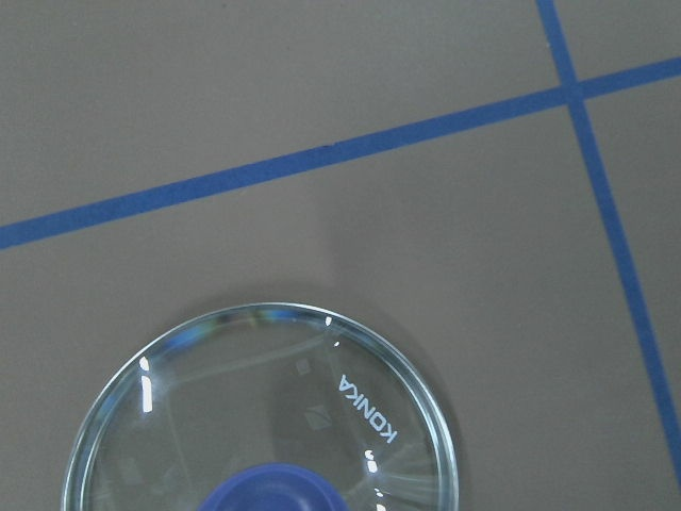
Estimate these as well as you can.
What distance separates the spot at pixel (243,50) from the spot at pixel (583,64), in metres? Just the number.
0.179
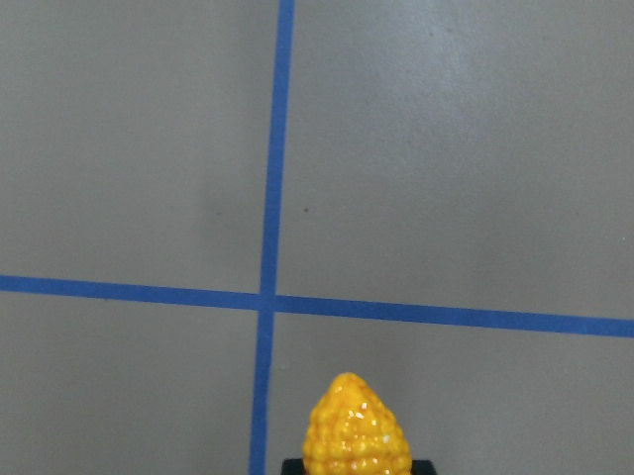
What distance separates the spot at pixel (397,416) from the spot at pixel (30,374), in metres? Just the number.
0.231
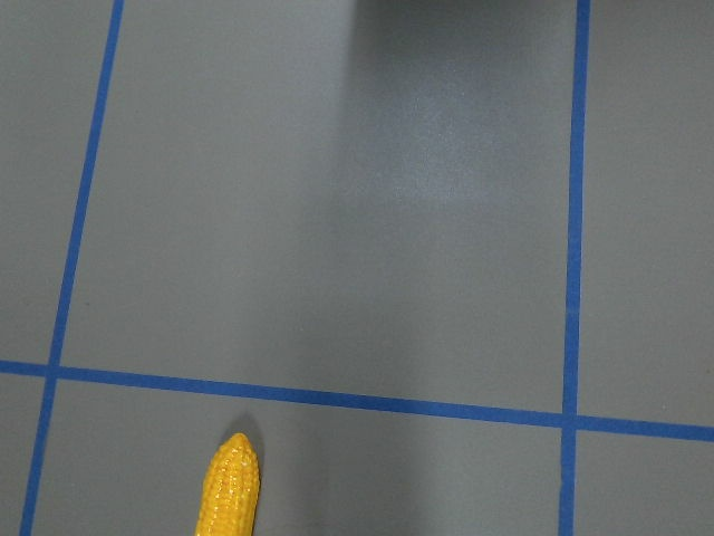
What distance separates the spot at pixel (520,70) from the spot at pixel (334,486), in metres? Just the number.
0.350
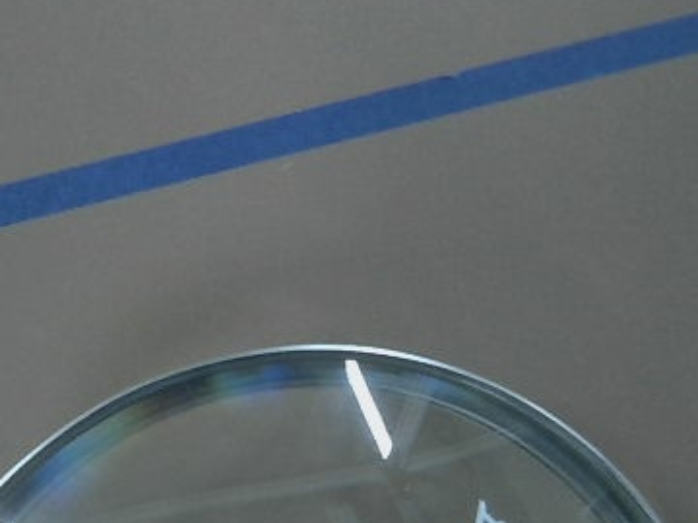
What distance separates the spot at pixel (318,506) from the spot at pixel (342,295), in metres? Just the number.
0.051
